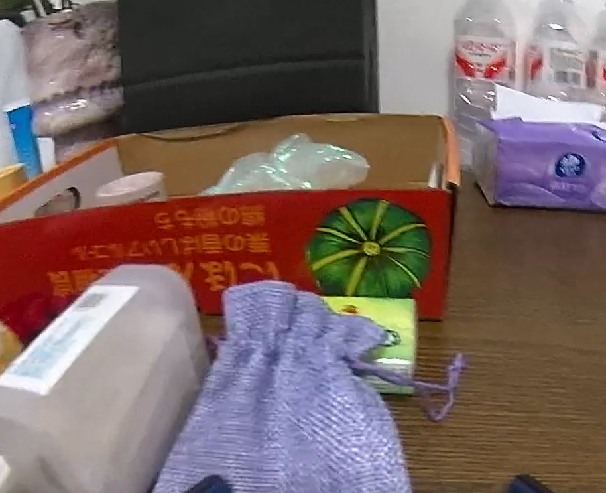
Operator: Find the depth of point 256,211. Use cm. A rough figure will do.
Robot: 24 cm
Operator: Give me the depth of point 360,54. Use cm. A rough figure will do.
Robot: 42 cm
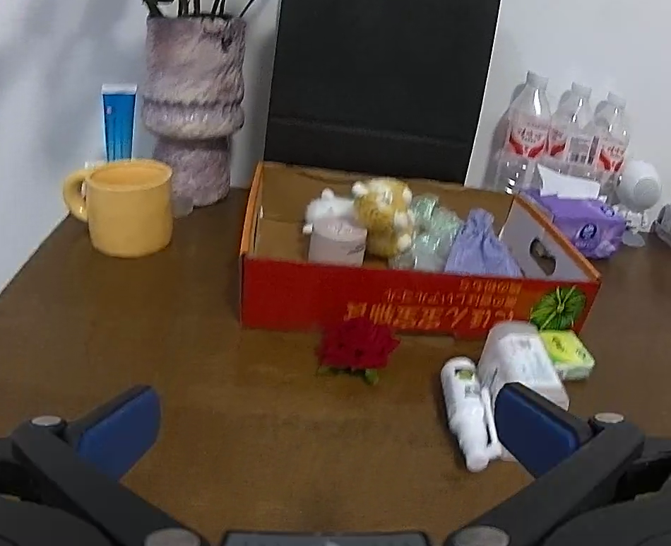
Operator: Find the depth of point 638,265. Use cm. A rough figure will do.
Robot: 69 cm
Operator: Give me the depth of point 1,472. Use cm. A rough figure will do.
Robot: 8 cm
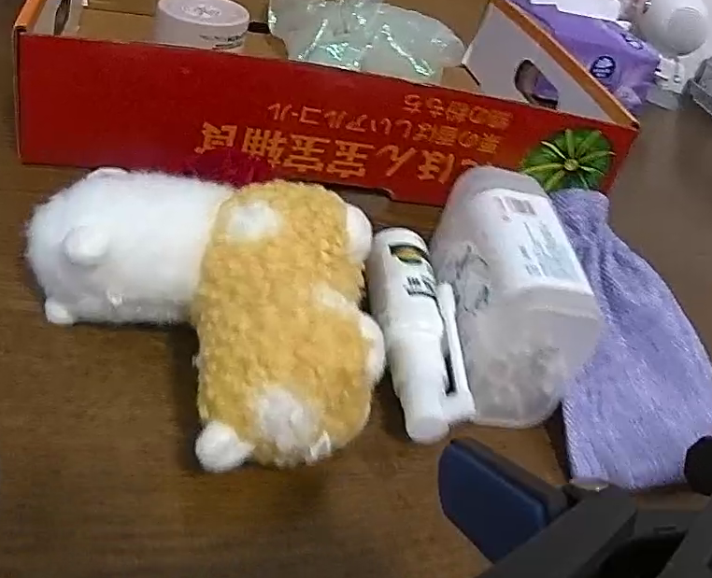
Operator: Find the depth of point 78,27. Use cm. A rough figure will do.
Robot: 44 cm
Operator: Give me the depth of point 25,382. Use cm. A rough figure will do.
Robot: 22 cm
